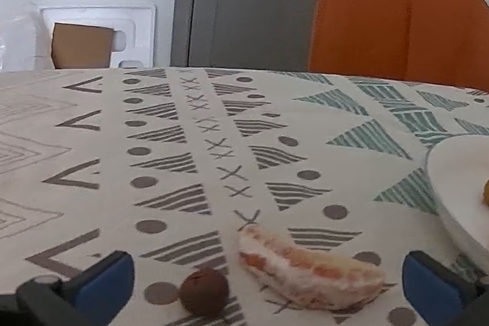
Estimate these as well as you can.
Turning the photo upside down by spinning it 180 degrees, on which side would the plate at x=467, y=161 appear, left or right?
left

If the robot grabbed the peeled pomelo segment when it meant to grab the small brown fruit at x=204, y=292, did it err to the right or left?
right

